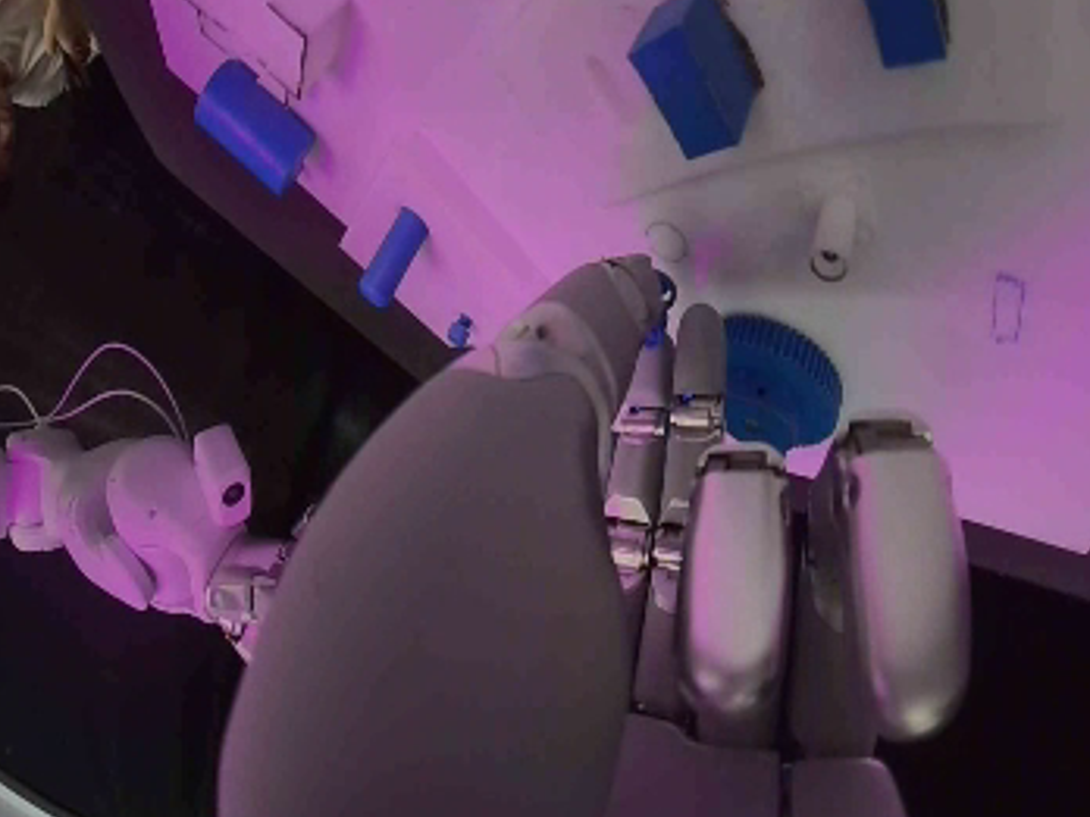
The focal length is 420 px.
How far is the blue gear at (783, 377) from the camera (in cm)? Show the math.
Actual size ≈ 4.0 cm
Edge pixels: (782, 325), (786, 453)
Size in pixels = √((786 - 782)² + (453 - 325)²) = 128 px
Depth = focal length · actual size / size in pixels = 420 · 4.0 / 128 = 13.1 cm
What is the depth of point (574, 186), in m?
0.125
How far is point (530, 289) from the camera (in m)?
0.189
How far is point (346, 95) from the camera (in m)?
0.139
